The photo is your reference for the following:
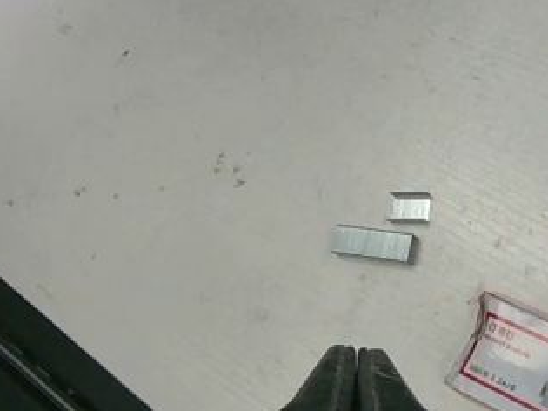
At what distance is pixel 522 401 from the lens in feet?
0.779

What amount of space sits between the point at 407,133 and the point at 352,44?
0.056 m

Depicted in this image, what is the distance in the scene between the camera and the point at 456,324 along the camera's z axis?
26.9 cm

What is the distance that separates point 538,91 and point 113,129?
224mm

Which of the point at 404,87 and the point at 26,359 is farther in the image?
the point at 26,359

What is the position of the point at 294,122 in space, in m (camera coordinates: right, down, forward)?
(0.011, -0.039, 0.334)

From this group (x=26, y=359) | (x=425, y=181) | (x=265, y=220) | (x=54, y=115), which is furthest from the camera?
(x=54, y=115)

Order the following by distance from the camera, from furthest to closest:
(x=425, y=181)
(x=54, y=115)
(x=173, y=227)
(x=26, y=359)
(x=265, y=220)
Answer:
(x=54, y=115)
(x=26, y=359)
(x=173, y=227)
(x=265, y=220)
(x=425, y=181)

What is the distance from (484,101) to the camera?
290 mm

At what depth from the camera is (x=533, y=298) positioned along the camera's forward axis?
25.7 centimetres

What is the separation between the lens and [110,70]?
40.4cm

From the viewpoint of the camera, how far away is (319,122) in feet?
1.075

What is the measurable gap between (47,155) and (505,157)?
0.845 ft

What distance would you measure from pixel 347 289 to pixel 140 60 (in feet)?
0.601

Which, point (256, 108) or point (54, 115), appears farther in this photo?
point (54, 115)

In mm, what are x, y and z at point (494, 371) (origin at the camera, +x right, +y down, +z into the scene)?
(83, 62, 246)

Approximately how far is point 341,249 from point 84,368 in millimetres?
154

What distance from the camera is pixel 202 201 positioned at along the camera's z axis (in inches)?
13.72

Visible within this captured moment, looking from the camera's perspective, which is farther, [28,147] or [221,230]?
[28,147]

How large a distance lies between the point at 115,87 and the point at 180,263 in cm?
11.4

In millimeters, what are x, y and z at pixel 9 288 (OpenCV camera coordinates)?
(-146, 47, 400)

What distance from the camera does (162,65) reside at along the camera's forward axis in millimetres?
386

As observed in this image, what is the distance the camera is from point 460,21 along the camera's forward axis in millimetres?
307
